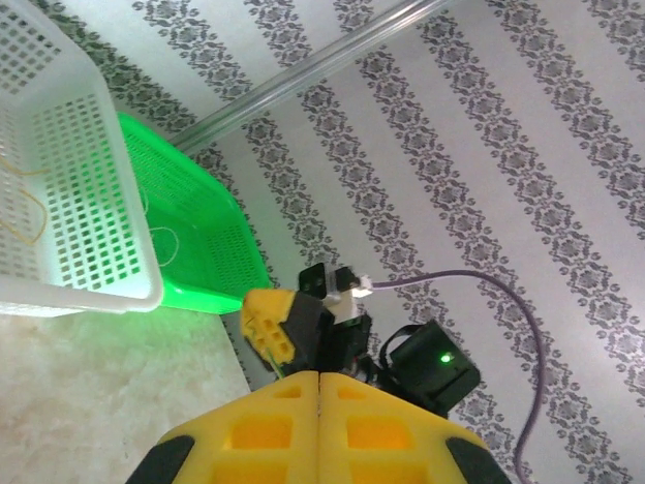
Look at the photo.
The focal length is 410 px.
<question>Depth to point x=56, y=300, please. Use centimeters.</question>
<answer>28.0 cm</answer>
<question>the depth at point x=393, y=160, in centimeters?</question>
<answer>78.7 cm</answer>
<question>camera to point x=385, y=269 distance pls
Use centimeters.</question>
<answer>76.9 cm</answer>
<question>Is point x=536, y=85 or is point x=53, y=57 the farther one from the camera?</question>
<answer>Point x=536, y=85</answer>
